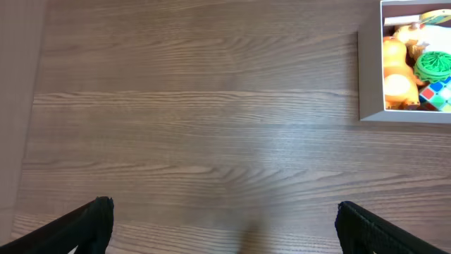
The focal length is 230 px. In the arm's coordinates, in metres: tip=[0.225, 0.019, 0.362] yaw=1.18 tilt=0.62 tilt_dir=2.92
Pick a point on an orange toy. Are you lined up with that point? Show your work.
Orange toy: at (402, 81)
Spot straight below the gripper: (247, 173)
Gap right in the picture ~ 0.262 m
Gap up in the picture ~ 0.157 m
Picture right, in the arm's axes = (cos(yaw), sin(yaw)) = (cos(1.18), sin(1.18)) = (0.381, 0.925)
Picture up, in the arm's axes = (-sin(yaw), cos(yaw)) = (-0.925, 0.381)
Move = gap right * picture right + gap up * picture up = 0.262 * (0.381, 0.925) + 0.157 * (-0.925, 0.381) = (-0.045, 0.302) m
Target = tip + move = (0.225, 0.019) + (-0.045, 0.302) = (0.180, 0.321) m
Length of the move = sqrt((-0.045)**2 + 0.302**2) = 0.305 m
Lined up (within 0.02 m)? 0.305 >= 0.02, so no
